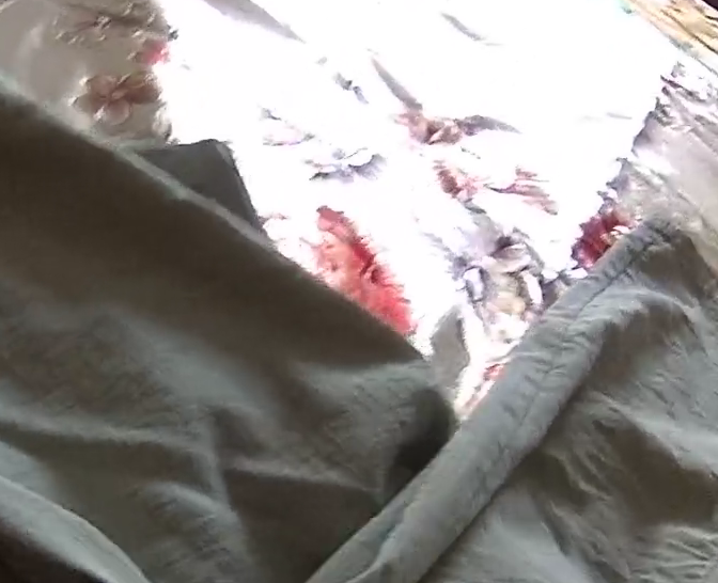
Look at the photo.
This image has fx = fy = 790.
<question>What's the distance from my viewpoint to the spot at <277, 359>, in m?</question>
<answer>0.210 metres</answer>
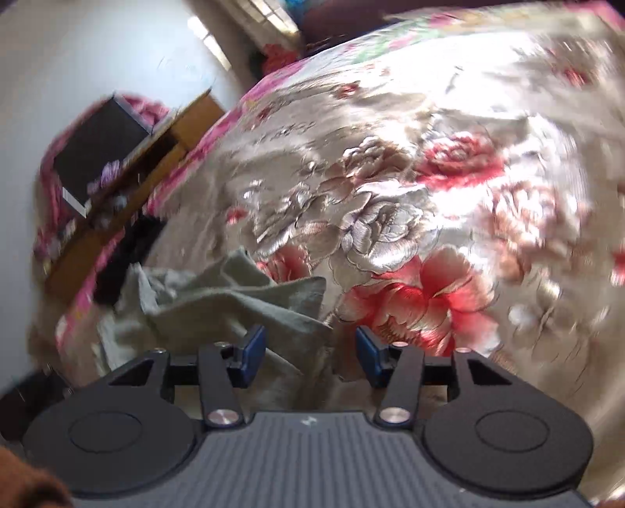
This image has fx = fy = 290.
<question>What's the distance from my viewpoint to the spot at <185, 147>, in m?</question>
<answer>1.356 metres</answer>
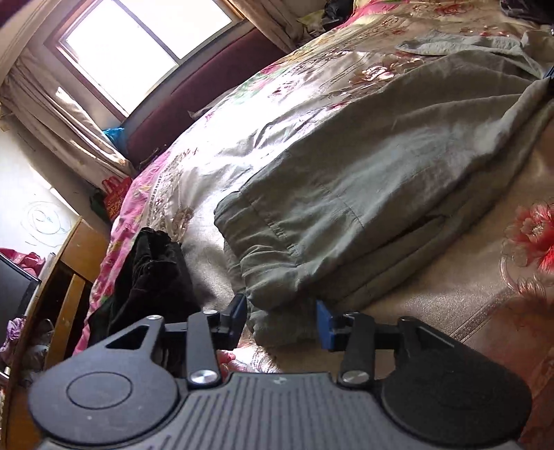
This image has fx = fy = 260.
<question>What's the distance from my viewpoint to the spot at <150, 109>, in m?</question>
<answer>1.840 metres</answer>
